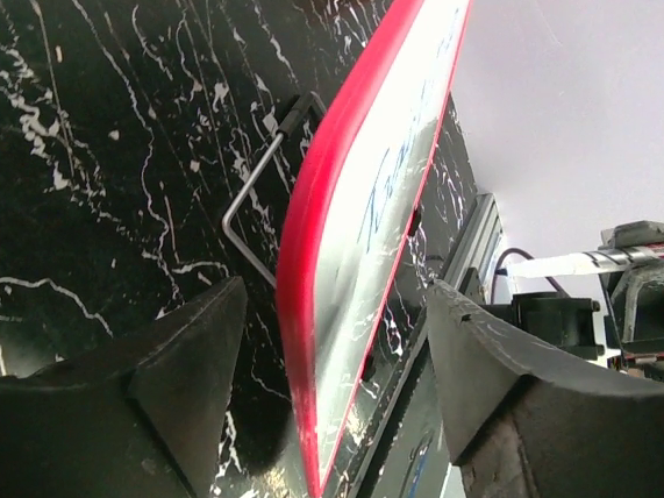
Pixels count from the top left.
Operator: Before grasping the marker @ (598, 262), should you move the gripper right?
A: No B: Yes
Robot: B
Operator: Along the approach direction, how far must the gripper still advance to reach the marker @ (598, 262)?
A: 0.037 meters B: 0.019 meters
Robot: A
